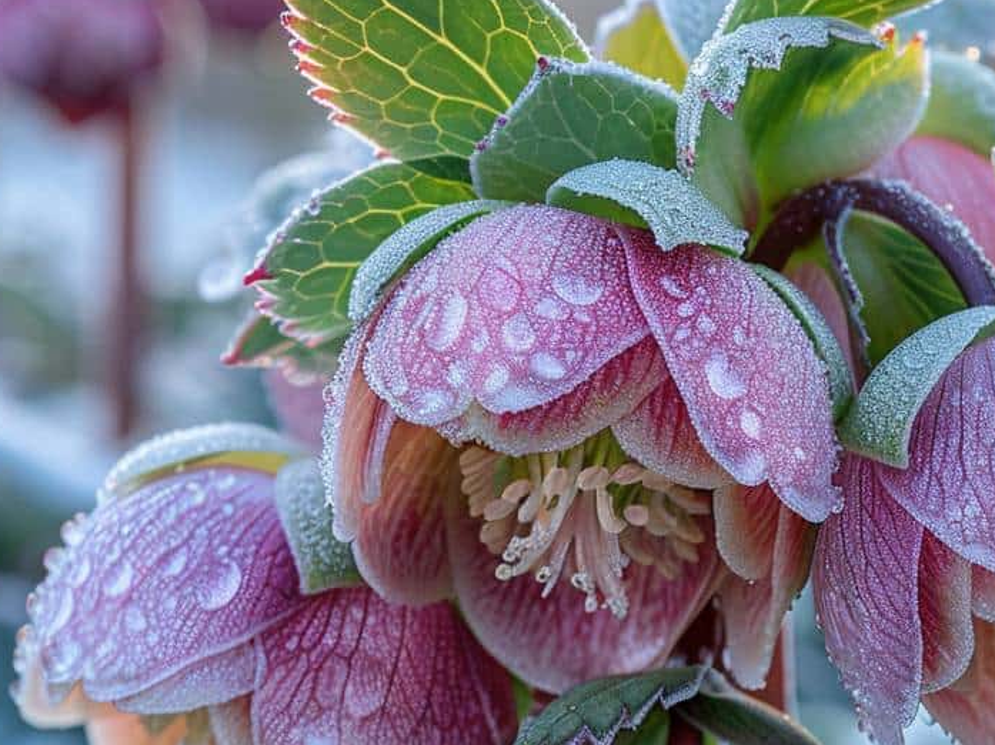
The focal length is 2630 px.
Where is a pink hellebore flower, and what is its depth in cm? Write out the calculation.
Position in the image: (581, 443)
Opposite edges: (340, 368), (822, 518)
Apparent span = √((822 − 340)² + (518 − 368)²) = 505 px
Real span ≈ 4.9 cm
Depth = focal length × real span / apparent span = 2630 × 4.9 / 505 = 25.5 cm
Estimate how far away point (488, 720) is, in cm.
29.2
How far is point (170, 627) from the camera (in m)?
0.276
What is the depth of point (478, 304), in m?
0.249
